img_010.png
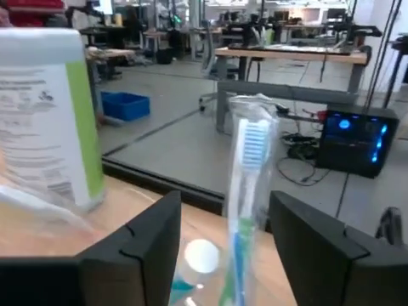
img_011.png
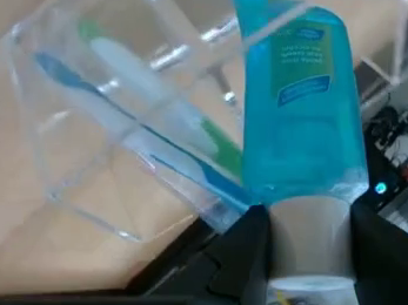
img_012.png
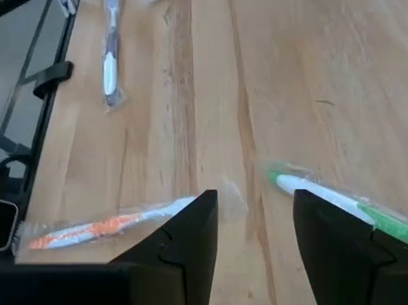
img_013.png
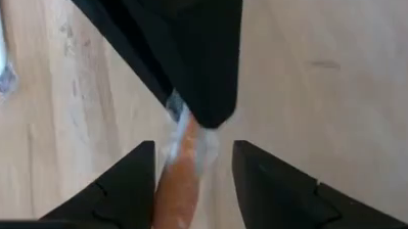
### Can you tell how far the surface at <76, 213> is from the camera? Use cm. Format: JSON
{"result_cm": 6}

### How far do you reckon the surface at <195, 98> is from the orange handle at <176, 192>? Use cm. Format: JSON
{"result_cm": 3}

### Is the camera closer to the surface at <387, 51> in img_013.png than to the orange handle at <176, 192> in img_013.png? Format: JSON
{"result": false}

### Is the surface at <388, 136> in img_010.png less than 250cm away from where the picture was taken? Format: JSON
{"result": true}

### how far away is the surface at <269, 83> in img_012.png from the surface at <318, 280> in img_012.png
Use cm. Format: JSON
{"result_cm": 18}

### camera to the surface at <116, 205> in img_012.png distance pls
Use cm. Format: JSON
{"result_cm": 26}

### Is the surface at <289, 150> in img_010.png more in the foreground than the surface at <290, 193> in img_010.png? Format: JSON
{"result": false}

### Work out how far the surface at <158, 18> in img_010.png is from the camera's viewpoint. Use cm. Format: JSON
{"result_cm": 509}

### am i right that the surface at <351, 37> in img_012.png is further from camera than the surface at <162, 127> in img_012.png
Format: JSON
{"result": false}

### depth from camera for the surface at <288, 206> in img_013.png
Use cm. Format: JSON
{"result_cm": 7}

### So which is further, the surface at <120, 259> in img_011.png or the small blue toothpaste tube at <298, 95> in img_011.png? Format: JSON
{"result": "surface at <120, 259> in img_011.png"}

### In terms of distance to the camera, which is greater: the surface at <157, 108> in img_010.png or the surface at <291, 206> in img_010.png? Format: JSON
{"result": "surface at <157, 108> in img_010.png"}

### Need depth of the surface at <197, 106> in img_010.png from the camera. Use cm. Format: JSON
{"result_cm": 363}

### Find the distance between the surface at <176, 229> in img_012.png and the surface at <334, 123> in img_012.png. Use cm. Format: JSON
{"result_cm": 16}

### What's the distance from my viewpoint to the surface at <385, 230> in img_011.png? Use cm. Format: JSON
{"result_cm": 8}

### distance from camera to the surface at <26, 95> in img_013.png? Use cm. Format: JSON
{"result_cm": 21}

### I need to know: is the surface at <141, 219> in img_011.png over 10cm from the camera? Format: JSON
{"result": true}

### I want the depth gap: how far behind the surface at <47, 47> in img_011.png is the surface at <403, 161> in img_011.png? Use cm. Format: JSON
{"result_cm": 212}

